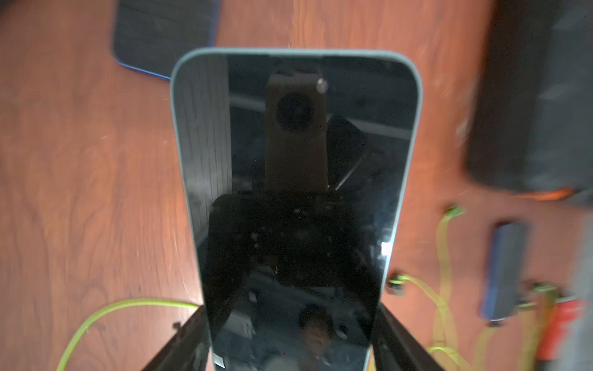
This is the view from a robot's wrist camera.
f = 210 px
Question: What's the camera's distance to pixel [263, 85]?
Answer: I'd say 0.063 meters.

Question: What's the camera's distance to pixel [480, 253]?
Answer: I'd say 0.305 meters.

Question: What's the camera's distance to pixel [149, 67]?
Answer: I'd say 0.173 meters.

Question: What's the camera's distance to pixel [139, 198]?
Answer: I'd say 0.182 meters.

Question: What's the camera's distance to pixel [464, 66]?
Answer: I'd say 0.265 meters.

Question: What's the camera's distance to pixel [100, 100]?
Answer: I'd say 0.168 meters.

